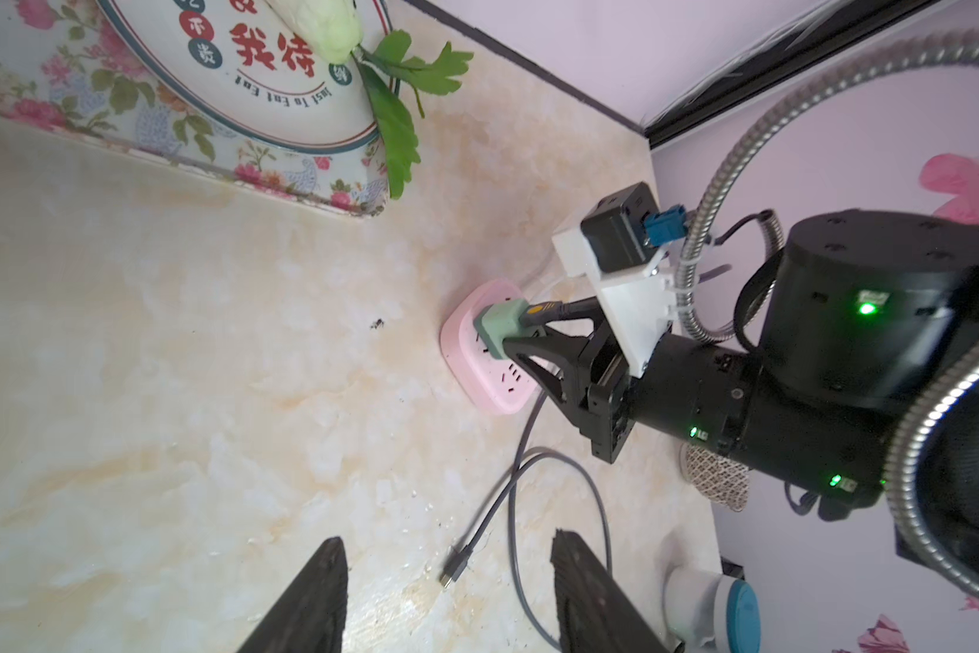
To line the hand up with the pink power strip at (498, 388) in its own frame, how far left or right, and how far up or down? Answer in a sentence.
The in-plane displacement from the gripper axis to the pink power strip at (498, 388) amounts to 4.4 cm to the right and 9.8 cm down.
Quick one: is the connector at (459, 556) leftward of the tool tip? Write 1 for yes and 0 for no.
0
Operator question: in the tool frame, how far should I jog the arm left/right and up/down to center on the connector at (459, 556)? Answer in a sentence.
Aligning the claw with the connector at (459, 556) in the end effector's frame takes 1.1 cm to the right and 20.2 cm down.
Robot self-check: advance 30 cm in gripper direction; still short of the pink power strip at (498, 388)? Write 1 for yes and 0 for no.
0
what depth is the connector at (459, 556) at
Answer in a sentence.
The scene depth at the connector at (459, 556) is 31.6 cm.
